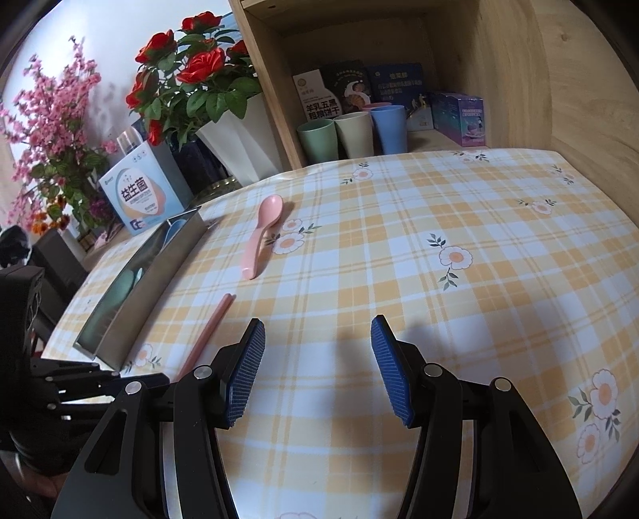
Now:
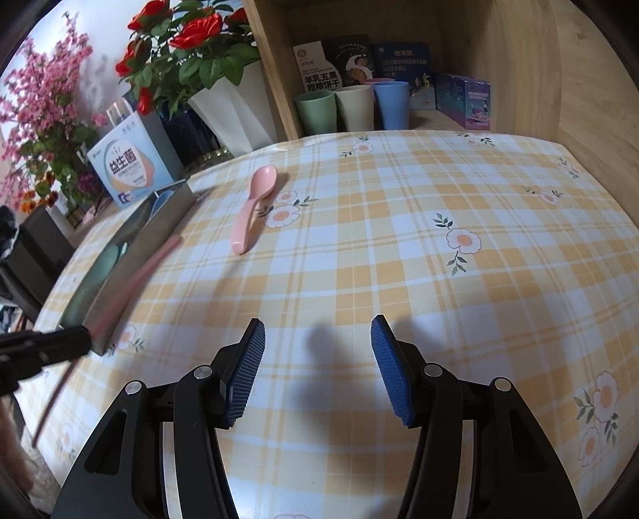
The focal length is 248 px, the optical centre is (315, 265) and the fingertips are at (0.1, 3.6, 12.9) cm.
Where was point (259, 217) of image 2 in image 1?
[267, 245]
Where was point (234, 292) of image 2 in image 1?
[244, 314]
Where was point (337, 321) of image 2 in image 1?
[338, 336]
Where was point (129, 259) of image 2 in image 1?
[144, 284]
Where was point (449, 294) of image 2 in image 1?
[440, 307]
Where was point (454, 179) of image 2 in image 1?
[448, 199]
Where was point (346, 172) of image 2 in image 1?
[347, 199]
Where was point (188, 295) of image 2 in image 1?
[202, 317]
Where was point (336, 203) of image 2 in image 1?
[338, 229]
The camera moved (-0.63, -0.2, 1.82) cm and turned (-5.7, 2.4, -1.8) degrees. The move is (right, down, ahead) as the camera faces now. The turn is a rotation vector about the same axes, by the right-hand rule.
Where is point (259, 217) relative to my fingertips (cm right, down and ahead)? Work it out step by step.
Match in image 1: (267, 245)
Lens distortion: small
With the camera's turn undone = (267, 245) rotated by (5.7, -2.4, 1.8) degrees = (256, 218)
Shift in x = 256 − 259 = -3 px, too small to triangulate
Estimated depth ≈ 26.1 cm
Right of the camera ≈ -6.1 cm
Down from the camera ≈ -5.2 cm
From the fingertips = (right, down, depth) − fingertips = (-6.1, -5.2, 26.1) − (0.1, 3.6, 12.9) = (-6.2, -8.8, 13.2) cm
Between the fingers? no
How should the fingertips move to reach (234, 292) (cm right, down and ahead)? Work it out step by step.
Match in image 1: (244, 314)
Lens distortion: small
With the camera's turn undone = (244, 314) rotated by (5.7, -2.4, 1.8) degrees = (233, 287)
Shift in y = 287 − 292 = -5 px, too small to triangulate
Estimated depth ≈ 19.3 cm
Right of the camera ≈ -6.6 cm
Down from the camera ≈ 2.2 cm
From the fingertips = (right, down, depth) − fingertips = (-6.6, 2.2, 19.3) − (0.1, 3.6, 12.9) = (-6.7, -1.4, 6.4) cm
Between the fingers? no
